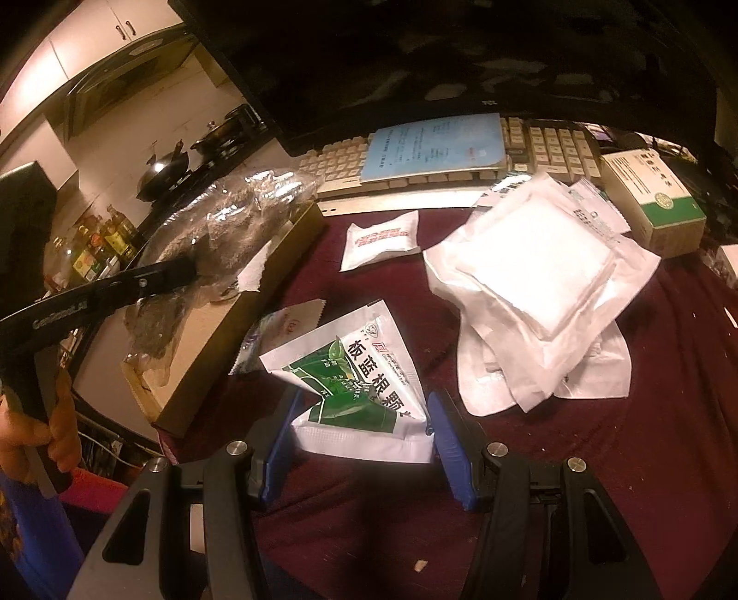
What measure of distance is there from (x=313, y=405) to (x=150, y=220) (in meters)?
1.532

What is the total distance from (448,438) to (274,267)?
25.1cm

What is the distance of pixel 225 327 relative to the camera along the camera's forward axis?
24.4cm

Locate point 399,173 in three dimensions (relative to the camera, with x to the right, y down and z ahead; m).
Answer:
(0.040, -0.167, 0.296)

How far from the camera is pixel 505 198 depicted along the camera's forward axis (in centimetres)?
17.3

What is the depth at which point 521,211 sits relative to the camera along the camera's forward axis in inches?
6.32

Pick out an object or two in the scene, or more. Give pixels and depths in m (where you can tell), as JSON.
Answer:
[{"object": "tabletop", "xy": [623, 462]}, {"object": "smaller pale sachet", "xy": [277, 333], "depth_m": 0.240}, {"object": "green-and-white box", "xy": [655, 203]}, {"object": "small red-print white sachet", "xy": [383, 240], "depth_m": 0.259}, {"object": "green-and-white sachet", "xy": [355, 388], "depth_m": 0.115}, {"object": "bag", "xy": [222, 240], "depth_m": 0.148}]

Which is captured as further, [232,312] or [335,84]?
[335,84]

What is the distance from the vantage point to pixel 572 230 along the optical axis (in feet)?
0.442

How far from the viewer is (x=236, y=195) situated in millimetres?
143

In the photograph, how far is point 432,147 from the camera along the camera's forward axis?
28.5 centimetres

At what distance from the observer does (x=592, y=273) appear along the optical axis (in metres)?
0.122

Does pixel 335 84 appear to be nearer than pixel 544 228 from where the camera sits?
No

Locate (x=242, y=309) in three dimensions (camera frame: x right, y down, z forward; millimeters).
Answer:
(-119, -8, 259)

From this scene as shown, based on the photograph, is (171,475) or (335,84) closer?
(171,475)

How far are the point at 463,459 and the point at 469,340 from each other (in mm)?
102

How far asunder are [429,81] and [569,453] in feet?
1.335

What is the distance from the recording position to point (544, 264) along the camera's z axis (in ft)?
0.450
